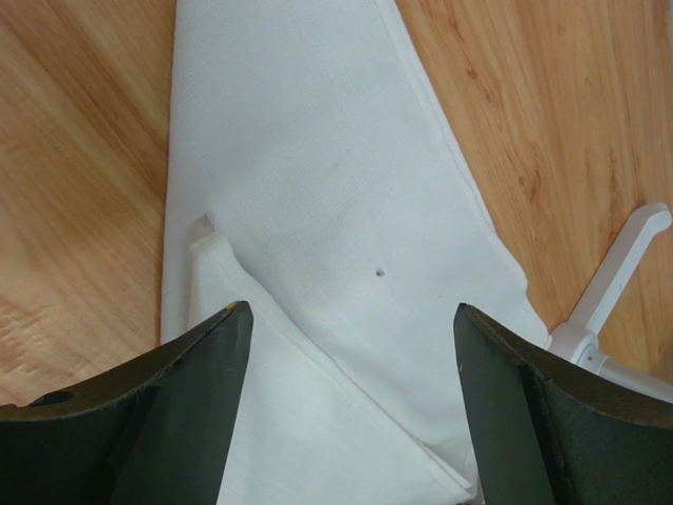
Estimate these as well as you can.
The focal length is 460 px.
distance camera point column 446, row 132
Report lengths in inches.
around 10.9 inches

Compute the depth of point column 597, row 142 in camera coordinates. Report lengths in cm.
around 38.6 centimetres

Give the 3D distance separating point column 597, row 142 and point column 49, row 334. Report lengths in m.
around 0.418 metres

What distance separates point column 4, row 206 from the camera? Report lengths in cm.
around 16.3 centimetres

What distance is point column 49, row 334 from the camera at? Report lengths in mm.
around 180 millimetres

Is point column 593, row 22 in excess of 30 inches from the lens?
no

